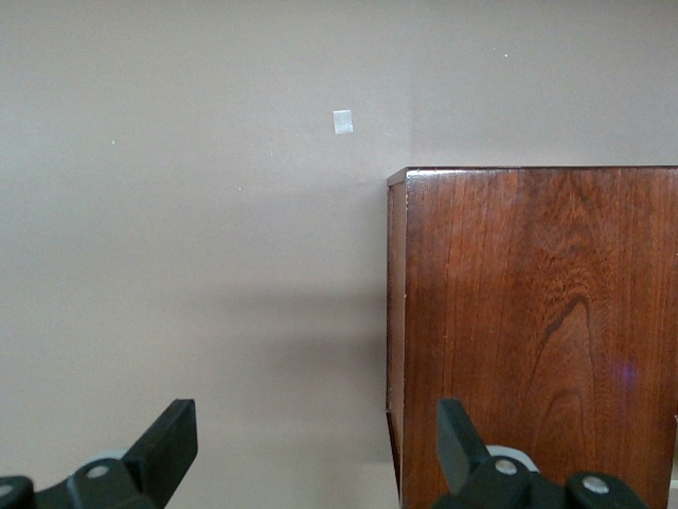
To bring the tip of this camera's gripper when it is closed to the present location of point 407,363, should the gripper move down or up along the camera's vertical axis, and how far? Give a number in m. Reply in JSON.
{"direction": "down", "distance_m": 0.033}

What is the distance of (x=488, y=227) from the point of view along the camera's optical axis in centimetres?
35.6

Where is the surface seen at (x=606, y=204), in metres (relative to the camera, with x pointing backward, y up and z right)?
(-0.352, 0.048, 0.228)

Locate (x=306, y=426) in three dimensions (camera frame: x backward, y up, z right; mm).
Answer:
(-607, -248, -53)

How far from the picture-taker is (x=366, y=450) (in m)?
0.611

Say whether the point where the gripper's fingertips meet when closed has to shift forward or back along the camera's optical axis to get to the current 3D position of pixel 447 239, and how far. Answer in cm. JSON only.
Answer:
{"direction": "forward", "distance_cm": 19.4}

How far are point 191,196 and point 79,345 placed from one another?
27.7 cm

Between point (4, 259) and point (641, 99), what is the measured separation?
900 mm

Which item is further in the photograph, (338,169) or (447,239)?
(338,169)

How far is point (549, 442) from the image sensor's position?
0.385 meters

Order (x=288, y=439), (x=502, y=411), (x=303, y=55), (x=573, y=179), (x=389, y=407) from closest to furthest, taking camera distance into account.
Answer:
(x=573, y=179) → (x=502, y=411) → (x=303, y=55) → (x=389, y=407) → (x=288, y=439)

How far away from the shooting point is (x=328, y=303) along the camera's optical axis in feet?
1.903

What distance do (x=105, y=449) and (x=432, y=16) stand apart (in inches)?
30.42

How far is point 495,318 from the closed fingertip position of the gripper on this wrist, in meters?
0.251

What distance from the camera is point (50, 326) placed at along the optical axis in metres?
0.592

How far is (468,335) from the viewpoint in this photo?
37.0 cm

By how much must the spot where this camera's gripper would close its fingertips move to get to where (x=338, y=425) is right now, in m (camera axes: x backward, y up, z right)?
(-0.441, -0.184, 0.005)

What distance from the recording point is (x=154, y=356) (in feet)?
1.956

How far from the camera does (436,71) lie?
535 millimetres

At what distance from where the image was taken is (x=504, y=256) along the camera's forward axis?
1.179 feet

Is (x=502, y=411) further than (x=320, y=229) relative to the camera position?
No

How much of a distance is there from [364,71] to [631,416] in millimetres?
486

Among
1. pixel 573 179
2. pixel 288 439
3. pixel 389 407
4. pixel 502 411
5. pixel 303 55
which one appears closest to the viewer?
pixel 573 179

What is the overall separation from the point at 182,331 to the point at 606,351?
0.520 meters

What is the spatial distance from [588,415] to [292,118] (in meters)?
0.475

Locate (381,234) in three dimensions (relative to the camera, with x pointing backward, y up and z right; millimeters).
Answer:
(-565, 33, 54)

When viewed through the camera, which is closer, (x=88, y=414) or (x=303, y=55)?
(x=303, y=55)
